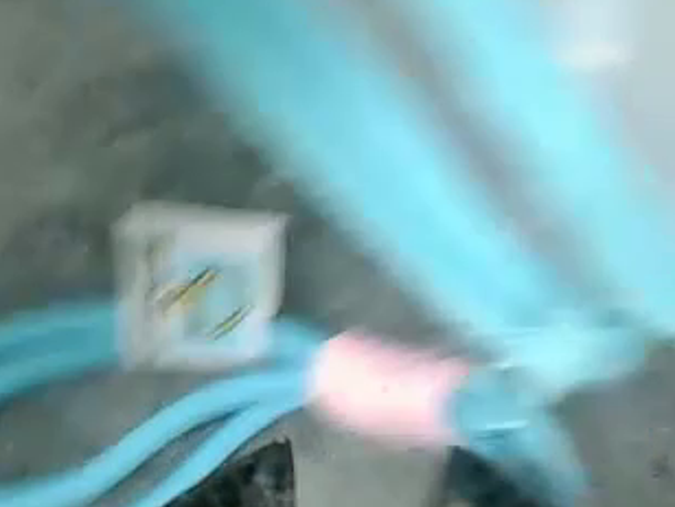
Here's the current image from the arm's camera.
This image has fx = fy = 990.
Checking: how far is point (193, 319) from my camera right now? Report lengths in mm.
approximately 215 mm
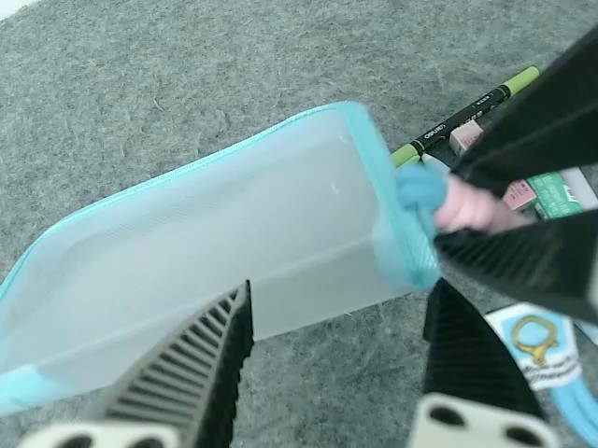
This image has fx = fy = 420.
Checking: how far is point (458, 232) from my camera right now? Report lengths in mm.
approximately 141 mm
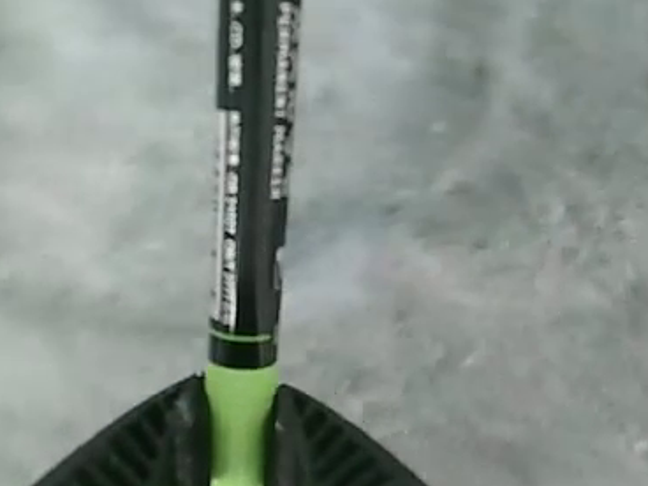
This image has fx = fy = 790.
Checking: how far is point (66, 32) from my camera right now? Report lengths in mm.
approximately 165 mm
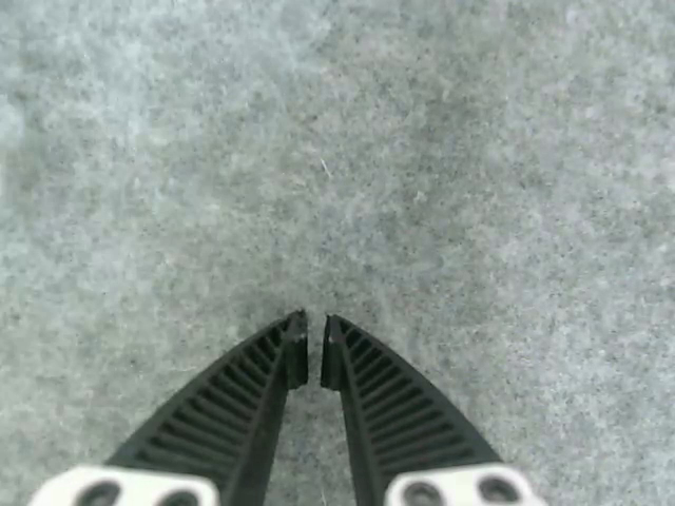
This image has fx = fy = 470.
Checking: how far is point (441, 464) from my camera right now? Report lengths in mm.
approximately 83 mm
